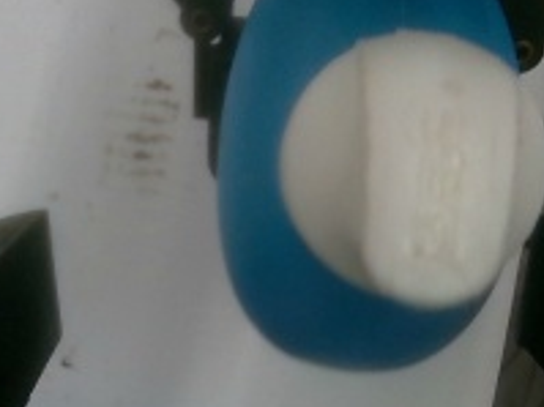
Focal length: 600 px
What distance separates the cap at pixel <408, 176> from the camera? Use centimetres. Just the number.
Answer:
6.6
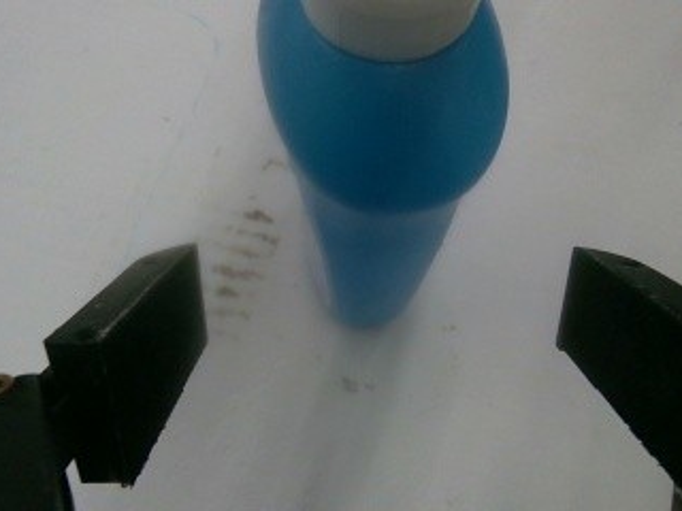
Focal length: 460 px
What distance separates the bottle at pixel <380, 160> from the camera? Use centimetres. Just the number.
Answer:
8.9
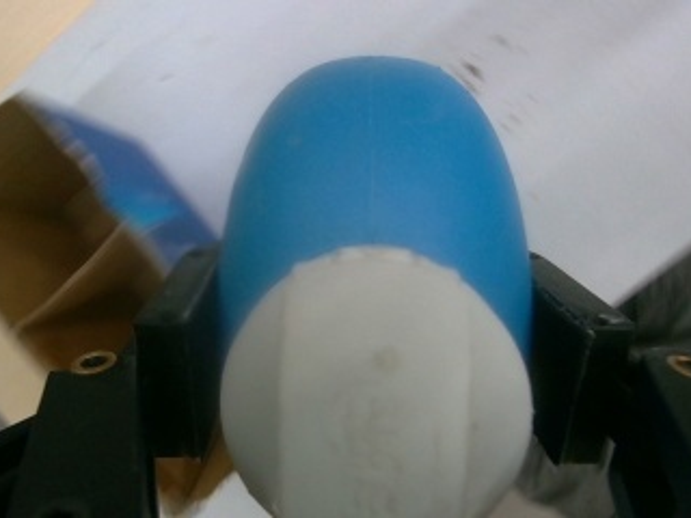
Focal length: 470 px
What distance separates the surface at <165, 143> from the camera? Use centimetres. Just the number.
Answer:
41.0
